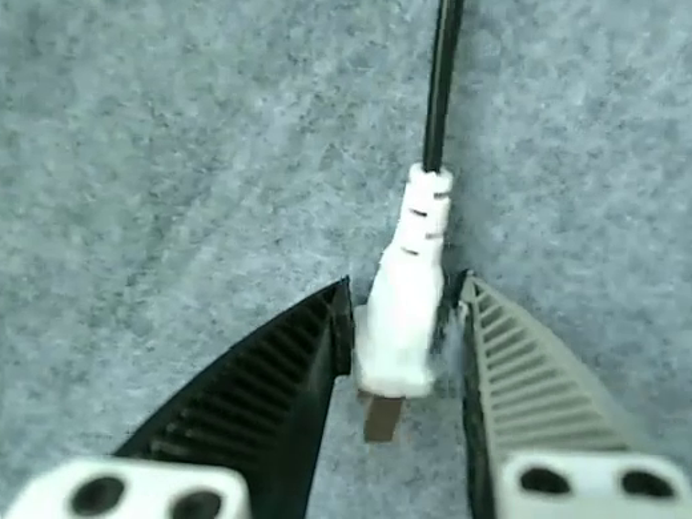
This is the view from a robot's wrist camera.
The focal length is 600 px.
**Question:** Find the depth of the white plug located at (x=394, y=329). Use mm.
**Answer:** About 113 mm

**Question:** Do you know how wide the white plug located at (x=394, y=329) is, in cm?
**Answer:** About 1.3 cm

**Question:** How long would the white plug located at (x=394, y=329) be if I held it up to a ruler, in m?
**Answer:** About 0.045 m

